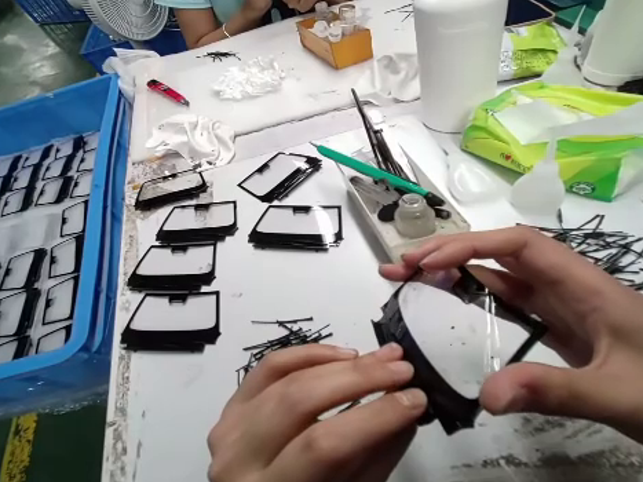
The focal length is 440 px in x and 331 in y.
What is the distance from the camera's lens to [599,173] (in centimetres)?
33.8

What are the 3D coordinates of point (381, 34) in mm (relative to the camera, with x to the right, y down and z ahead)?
(77, -352, 537)

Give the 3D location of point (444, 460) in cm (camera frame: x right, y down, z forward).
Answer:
(6.6, 16.0, 26.9)

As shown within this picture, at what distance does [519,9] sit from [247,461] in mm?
850

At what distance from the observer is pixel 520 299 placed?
0.681 ft

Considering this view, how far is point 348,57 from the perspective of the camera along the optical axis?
55.5cm

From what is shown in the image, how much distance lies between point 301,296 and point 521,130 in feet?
0.805

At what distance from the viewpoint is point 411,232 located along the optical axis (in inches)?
12.87

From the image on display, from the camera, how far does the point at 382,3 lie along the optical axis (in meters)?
0.510

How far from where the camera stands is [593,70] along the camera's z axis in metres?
0.429

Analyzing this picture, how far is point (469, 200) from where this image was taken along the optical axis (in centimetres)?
37.9

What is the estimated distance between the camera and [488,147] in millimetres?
378

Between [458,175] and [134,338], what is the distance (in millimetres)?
327

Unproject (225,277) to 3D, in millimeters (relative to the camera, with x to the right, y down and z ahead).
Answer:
(-84, 41, 378)

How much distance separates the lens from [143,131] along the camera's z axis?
0.566m

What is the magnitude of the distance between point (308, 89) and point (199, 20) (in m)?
0.489

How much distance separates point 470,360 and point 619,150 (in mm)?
214
